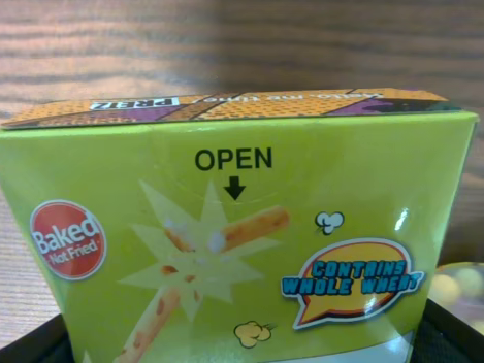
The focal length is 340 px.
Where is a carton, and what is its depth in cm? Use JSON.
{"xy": [230, 215], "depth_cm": 5.8}
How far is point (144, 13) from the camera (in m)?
0.15
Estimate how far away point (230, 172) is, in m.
0.06
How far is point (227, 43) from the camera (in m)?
0.16
